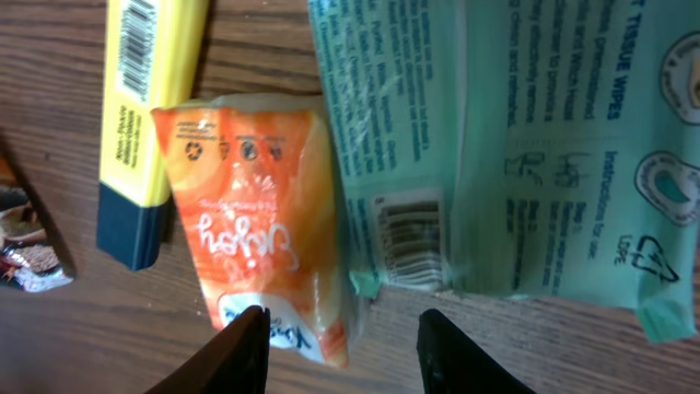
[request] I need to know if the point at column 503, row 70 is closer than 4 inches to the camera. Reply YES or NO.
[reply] YES.
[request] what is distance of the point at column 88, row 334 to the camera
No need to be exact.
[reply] 21 centimetres, roughly.
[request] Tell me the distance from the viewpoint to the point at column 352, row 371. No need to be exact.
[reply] Roughly 14 centimetres.
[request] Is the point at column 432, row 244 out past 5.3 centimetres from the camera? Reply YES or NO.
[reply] YES.
